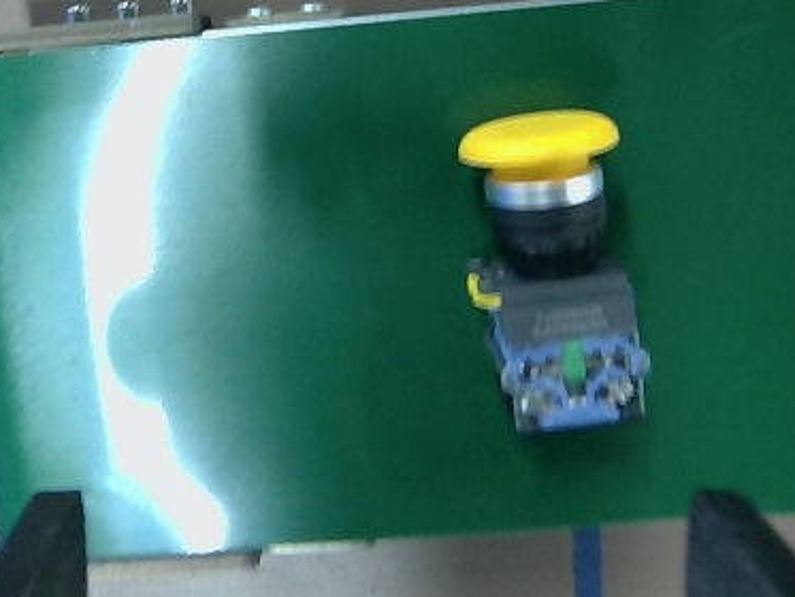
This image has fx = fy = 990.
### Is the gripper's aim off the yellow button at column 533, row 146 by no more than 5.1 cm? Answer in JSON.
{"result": false}

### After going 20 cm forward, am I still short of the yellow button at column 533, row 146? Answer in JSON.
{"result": false}

